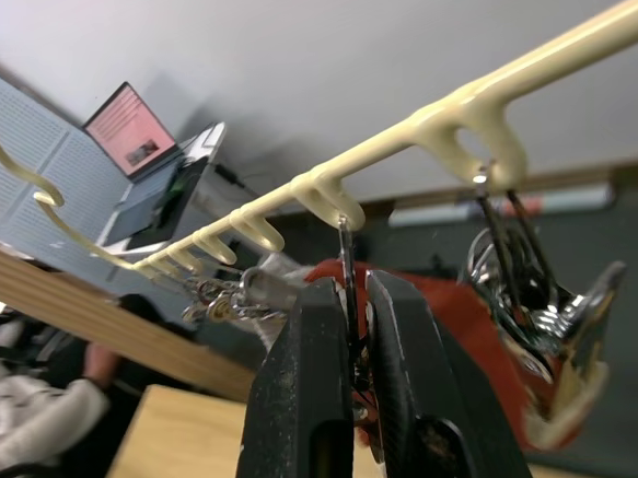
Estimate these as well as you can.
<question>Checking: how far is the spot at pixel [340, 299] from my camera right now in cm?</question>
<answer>Maybe 9.3 cm.</answer>
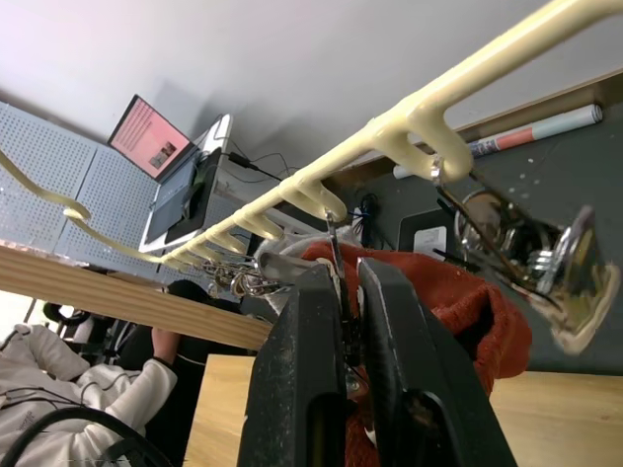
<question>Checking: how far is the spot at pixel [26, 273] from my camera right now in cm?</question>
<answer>Maybe 41.9 cm.</answer>
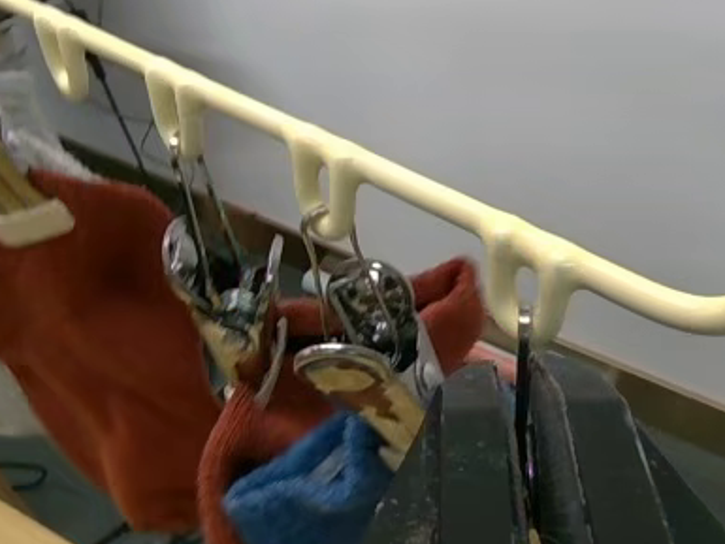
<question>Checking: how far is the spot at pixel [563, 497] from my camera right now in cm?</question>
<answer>Maybe 6.8 cm.</answer>
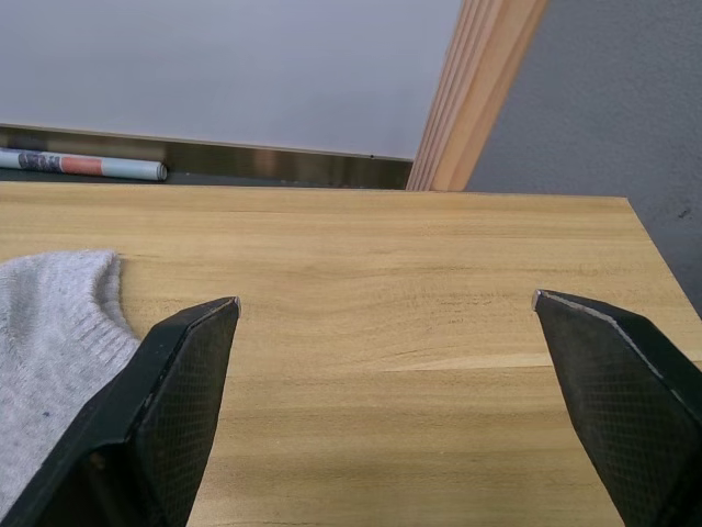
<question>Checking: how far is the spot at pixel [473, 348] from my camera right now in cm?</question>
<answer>Maybe 17.3 cm.</answer>
